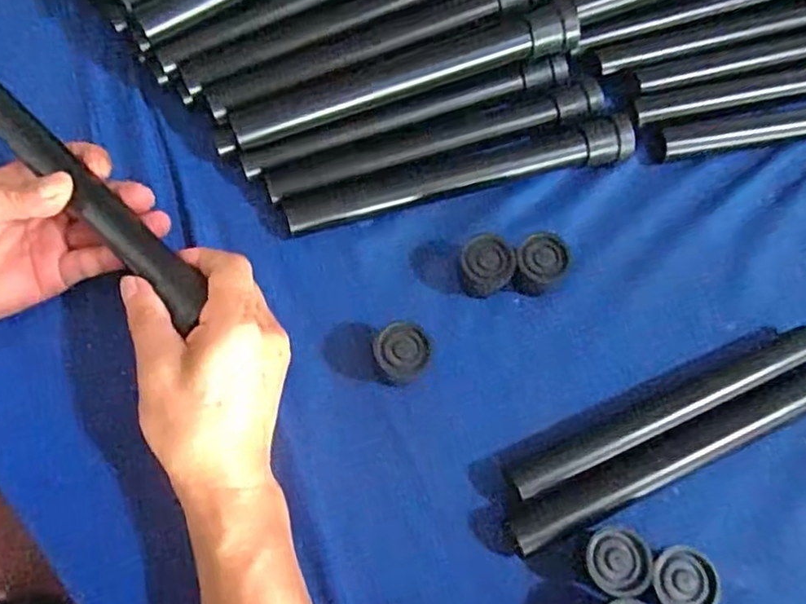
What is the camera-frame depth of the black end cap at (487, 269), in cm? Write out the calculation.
Opposite edges: (486, 233), (486, 298)
Real size parallel to the image plane ≈ 4.3 cm
Size in pixels = 298 - 233 = 65 px
Focal length ≈ 640 px
Distance = focal length * real size / size in pixels = 640 * 4.3 / 65 = 42.3 cm
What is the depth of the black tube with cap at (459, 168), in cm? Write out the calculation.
Opposite edges: (287, 223), (636, 133)
Real size parallel to the image plane ≈ 25.0 cm
Size in pixels = sqrt((636 - 287)^2 + (223 - 133)^2) = 360 px
Distance = focal length * real size / size in pixels = 640 * 25.0 / 360 = 44.4 cm
